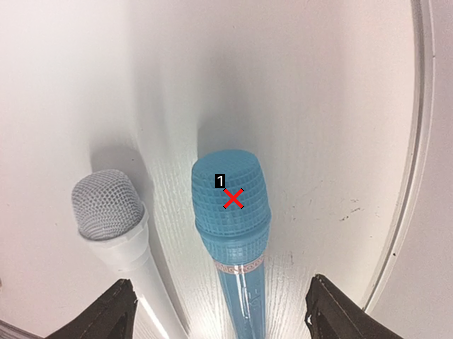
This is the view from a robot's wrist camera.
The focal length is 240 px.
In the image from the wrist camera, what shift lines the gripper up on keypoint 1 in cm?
right 0.7 centimetres; up 2.2 centimetres
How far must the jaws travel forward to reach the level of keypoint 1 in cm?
4.1 centimetres
